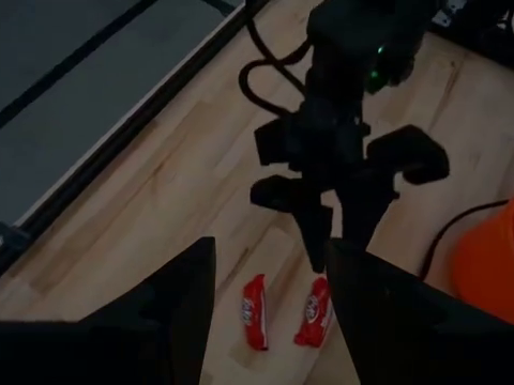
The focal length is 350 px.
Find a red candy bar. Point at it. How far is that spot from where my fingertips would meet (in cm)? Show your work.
Where the fingertips would meet: at (275, 256), depth ≈ 11.0 cm
Red candy bar: at (254, 317), depth ≈ 43.8 cm
Ahead = object depth - fingertip depth = 43.8 - 11.0 = 32.8 cm
Right of the fingertips ≈ 0.4 cm
Down from the fingertips ≈ 13.4 cm
Straight-line distance = sqrt(ahead^2 + right^2 + down^2) = sqrt(32.8^2 + 0.4^2 + 13.4^2) = 35.4 cm
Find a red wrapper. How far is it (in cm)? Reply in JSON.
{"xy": [318, 313], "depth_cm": 44.5}
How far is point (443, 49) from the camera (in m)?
0.684
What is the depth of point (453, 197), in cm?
53.7
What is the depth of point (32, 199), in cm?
139.4
